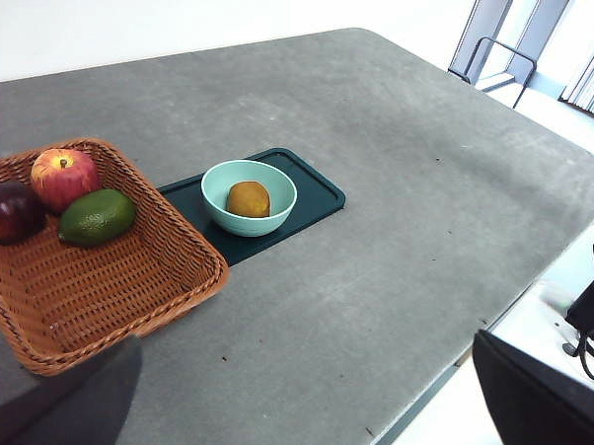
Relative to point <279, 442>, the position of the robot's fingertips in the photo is higher.
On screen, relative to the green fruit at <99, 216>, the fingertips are lower.
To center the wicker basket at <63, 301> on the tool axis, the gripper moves 9.8 in to the left and 5.9 in down.
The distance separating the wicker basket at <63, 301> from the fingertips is 16.4 in.
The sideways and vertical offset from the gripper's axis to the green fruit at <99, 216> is 9.0 in to the left and 3.0 in down.
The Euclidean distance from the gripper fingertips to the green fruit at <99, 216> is 16.9 in.
